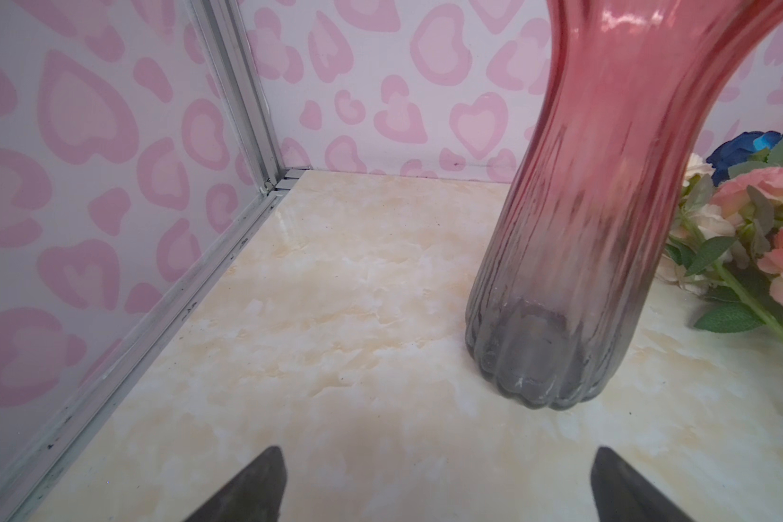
The distance separating the pink vase from the fingertips is 0.128 metres.
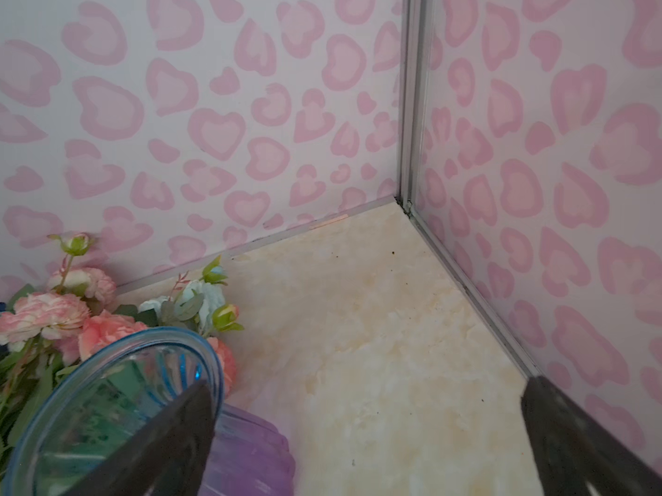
The distance separating the pink rose at <232, 372> from the fingertips is 0.331 metres.
